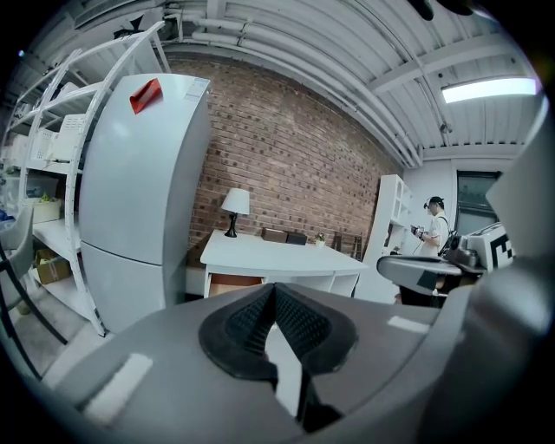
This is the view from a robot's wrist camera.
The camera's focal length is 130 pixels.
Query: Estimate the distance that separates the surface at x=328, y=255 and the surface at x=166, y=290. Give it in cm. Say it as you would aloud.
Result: one hundred seventeen centimetres
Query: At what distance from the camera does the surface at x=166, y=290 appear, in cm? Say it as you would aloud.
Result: forty-nine centimetres
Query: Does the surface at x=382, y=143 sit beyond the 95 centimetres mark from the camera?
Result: yes
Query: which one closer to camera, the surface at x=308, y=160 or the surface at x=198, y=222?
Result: the surface at x=198, y=222
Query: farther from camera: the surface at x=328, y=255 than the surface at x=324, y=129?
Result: no
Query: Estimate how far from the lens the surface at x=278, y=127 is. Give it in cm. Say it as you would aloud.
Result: one hundred thirteen centimetres
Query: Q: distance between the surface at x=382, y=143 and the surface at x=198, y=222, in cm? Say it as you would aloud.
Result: two hundred ninety-seven centimetres
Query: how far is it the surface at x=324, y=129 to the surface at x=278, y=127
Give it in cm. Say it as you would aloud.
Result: sixty centimetres
